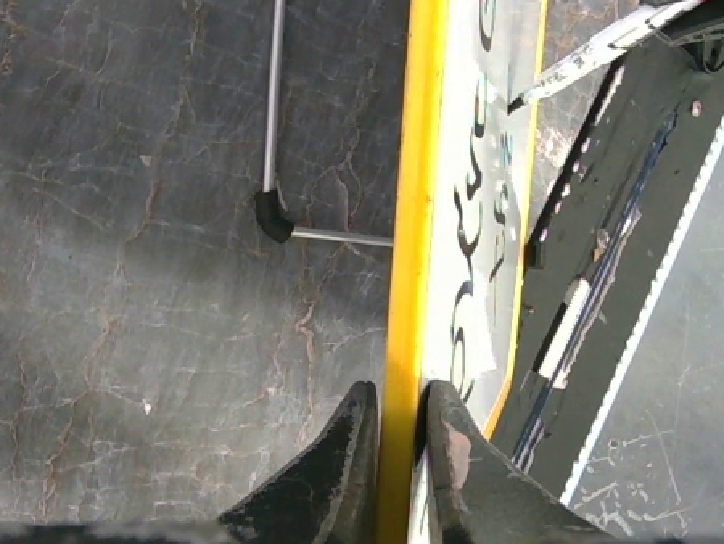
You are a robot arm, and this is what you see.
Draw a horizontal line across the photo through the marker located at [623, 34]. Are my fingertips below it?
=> Yes.
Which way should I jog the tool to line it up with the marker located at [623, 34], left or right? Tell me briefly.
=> To grasp the marker located at [623, 34], the jaws have to slide right.
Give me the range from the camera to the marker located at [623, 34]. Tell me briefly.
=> The distance between the lens and the marker located at [623, 34] is 22.4 cm.
